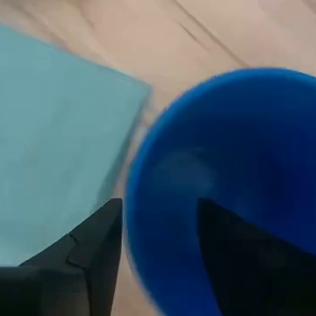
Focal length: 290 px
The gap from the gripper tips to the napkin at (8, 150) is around 11 centimetres.
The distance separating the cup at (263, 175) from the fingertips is 8 centimetres.
